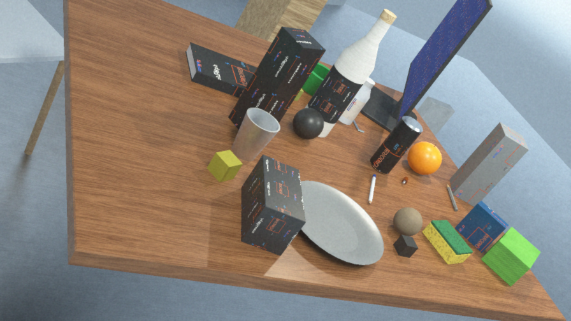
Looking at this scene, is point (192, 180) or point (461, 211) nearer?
point (192, 180)

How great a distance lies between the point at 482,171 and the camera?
142.9 centimetres

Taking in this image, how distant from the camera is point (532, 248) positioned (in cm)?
131.4

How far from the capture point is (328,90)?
50.35 inches

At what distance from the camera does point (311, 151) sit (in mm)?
1263

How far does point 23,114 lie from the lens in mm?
2365

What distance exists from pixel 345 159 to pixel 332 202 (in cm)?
20.8

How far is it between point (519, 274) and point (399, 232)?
286mm

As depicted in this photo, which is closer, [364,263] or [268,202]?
[268,202]

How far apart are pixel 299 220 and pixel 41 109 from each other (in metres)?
1.513

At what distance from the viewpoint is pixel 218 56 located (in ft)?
4.331

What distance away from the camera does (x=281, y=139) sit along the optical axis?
1.235 meters

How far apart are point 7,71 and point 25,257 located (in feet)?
3.288

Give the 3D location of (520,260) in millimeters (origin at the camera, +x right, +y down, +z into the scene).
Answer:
(482, 206, 1241)

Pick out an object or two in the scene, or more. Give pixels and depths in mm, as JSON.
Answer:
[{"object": "block", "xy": [224, 165], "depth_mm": 997}, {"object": "box", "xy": [280, 74], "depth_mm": 1097}, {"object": "plate", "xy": [339, 225], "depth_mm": 1094}]

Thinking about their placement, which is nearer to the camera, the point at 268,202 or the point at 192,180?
the point at 268,202

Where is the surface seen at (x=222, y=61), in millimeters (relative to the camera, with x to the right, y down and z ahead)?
(-136, -215, 1312)

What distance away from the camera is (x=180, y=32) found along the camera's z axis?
1.370 meters
